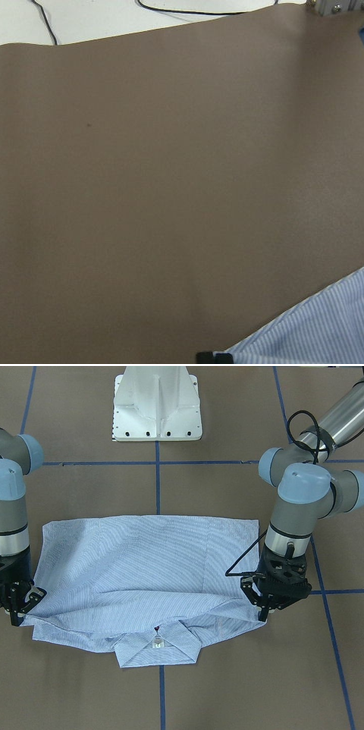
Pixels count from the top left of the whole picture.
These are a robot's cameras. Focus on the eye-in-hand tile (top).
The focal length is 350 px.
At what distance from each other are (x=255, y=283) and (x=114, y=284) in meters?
0.094

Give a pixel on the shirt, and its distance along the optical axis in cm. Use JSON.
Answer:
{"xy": [357, 326], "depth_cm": 21.3}

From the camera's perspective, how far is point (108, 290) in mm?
235

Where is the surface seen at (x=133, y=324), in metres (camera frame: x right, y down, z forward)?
(-0.030, 0.090, 0.223)

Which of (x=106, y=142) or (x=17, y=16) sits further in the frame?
(x=17, y=16)

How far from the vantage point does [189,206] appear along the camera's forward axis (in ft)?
0.866

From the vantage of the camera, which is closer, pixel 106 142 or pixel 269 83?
pixel 106 142

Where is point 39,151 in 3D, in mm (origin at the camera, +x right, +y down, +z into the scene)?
(-119, -25, 299)

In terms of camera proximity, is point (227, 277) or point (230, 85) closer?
point (227, 277)

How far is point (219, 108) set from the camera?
313 mm

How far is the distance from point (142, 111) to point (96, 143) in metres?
0.051

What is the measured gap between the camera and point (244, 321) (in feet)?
0.722

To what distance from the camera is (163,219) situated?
0.852 feet

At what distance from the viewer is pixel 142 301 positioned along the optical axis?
0.230 m

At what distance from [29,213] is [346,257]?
23.1 cm

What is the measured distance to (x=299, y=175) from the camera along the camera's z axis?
0.893ft

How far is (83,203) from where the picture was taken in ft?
0.888

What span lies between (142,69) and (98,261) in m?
0.193
